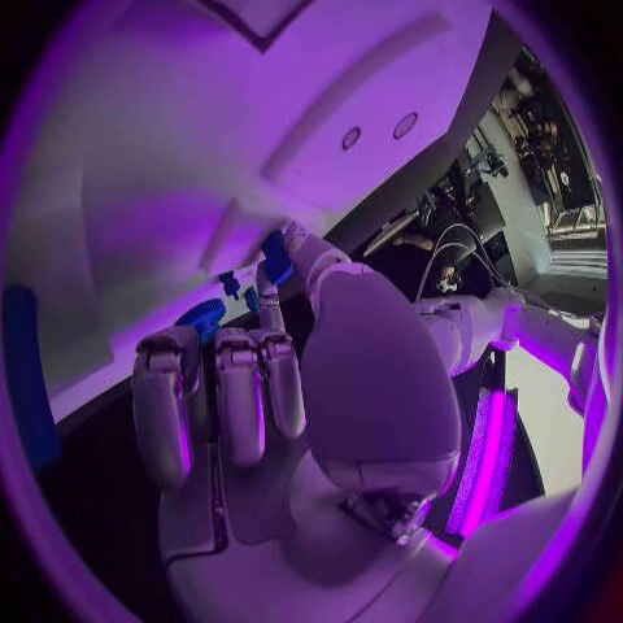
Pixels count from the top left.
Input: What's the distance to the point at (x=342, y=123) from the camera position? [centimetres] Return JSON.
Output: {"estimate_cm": 6.4}
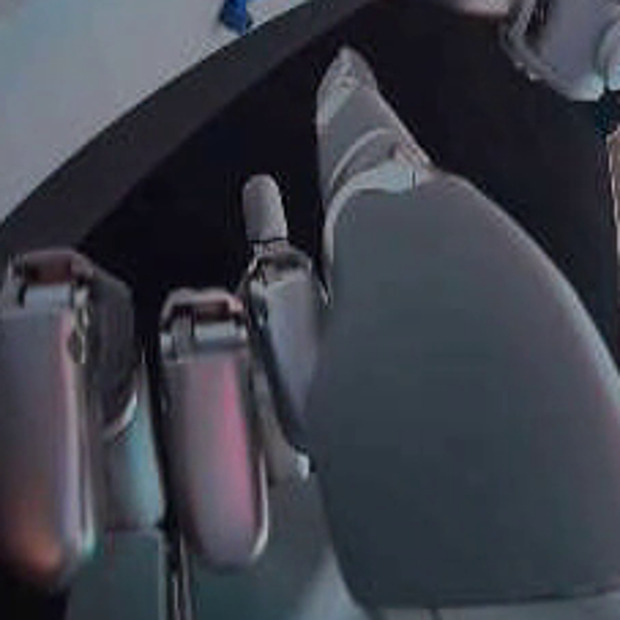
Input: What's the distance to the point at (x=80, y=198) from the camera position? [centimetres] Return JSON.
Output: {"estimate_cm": 25.6}
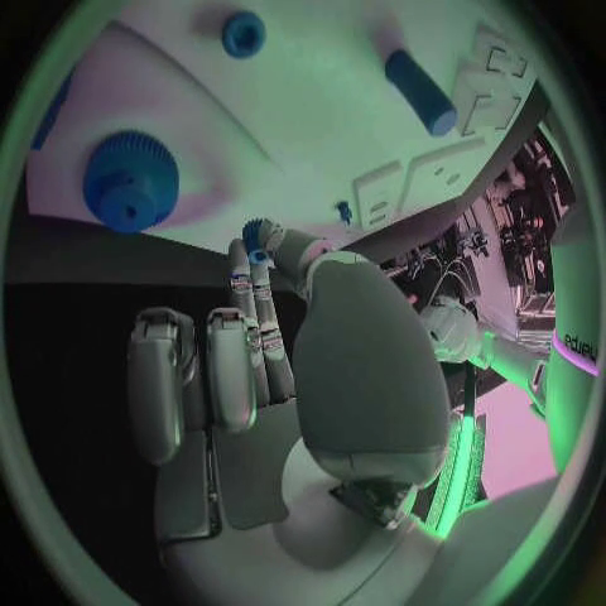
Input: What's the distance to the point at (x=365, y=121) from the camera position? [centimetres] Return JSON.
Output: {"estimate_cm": 8.5}
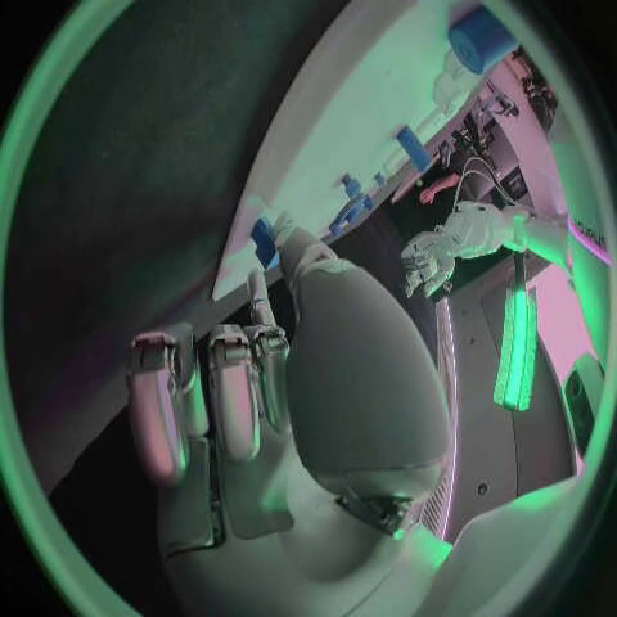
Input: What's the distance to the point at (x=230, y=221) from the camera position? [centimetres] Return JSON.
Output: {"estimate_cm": 10.0}
